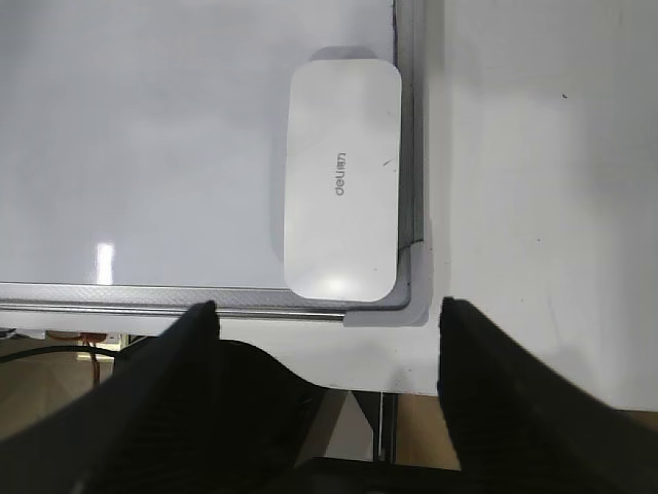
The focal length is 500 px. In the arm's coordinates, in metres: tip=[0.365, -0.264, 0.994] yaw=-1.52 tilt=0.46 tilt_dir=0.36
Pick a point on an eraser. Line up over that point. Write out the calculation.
Eraser: at (341, 180)
Where the gripper would land: (362, 279)
Offset right in the image ≈ -0.010 m
Offset up in the image ≈ 0.052 m
Image right, in the arm's axes = (cos(yaw), sin(yaw)) = (cos(-1.52), sin(-1.52)) = (0.051, -0.999)
Image up, in the arm's axes = (-sin(yaw), cos(yaw)) = (0.999, 0.051)
Move = offset right · image right + offset up · image up = -0.010 · (0.051, -0.999) + 0.052 · (0.999, 0.051) = (0.051, 0.013) m
New position = tip + move = (0.365, -0.264) + (0.051, 0.013) = (0.416, -0.251) m
Distance to move = √(0.051² + 0.013²) = 0.053 m
Lined up before the move (within 0.02 m)? 0.053 ≥ 0.02, so no
